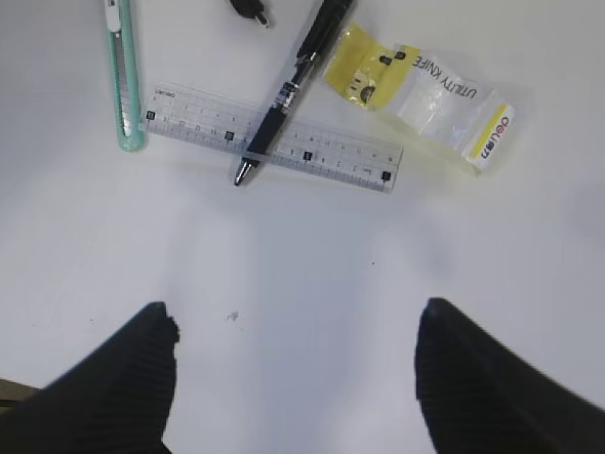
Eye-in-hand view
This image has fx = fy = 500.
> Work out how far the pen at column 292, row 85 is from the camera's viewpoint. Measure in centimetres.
~31.0 centimetres
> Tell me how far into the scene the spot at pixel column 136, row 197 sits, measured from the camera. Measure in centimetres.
~32.8 centimetres
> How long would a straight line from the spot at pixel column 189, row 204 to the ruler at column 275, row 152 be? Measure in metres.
~0.066 metres
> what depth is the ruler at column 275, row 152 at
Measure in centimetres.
~31.4 centimetres
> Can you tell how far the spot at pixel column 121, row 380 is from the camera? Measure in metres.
~0.086 metres
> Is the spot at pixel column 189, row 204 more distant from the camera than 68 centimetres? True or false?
false
